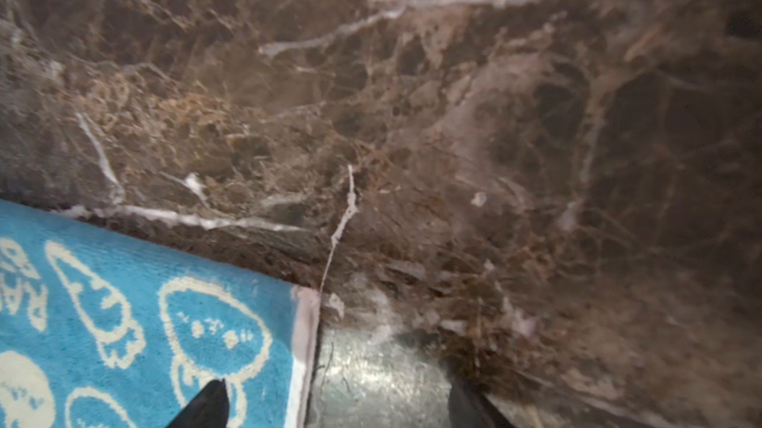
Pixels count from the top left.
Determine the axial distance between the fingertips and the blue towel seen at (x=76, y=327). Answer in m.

0.047 m.

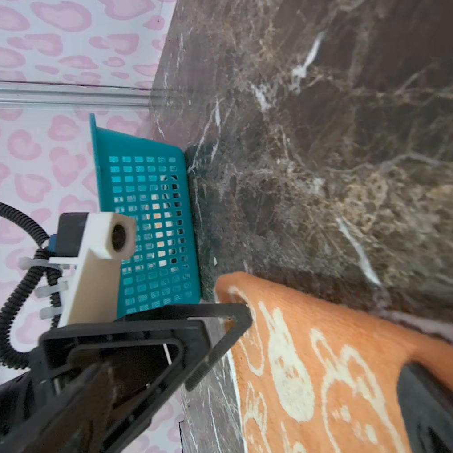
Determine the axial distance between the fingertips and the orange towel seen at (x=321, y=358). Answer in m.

0.042 m.

